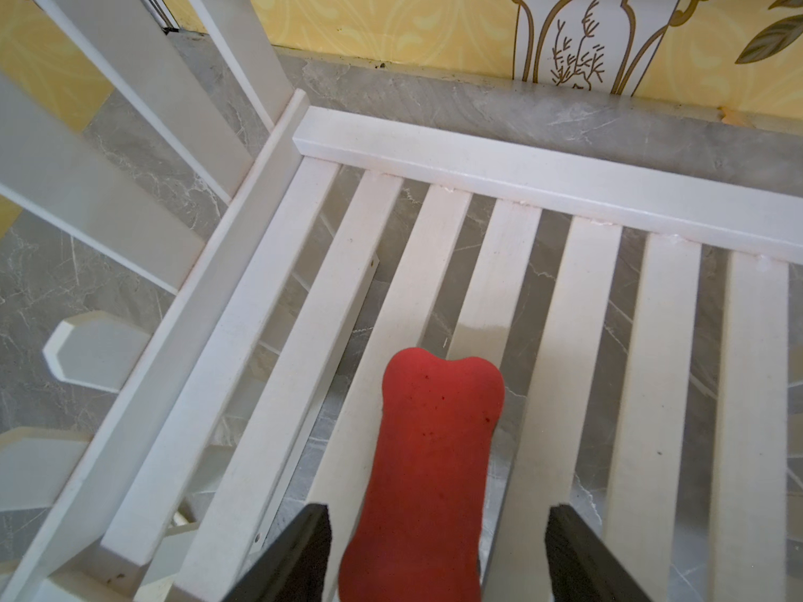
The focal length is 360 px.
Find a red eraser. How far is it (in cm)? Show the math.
Location: (407, 570)
Edge pixels: (368, 486), (483, 499)
Span in pixels = √((483 − 368)² + (499 − 486)²) = 116 px
True span ≈ 3.3 cm
Depth = focal length × true span ÷ span in pixels = 360 × 3.3 ÷ 116 = 10.2 cm
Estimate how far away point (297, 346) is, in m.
0.139
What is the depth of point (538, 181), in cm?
14.7
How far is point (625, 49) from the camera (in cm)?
32.7
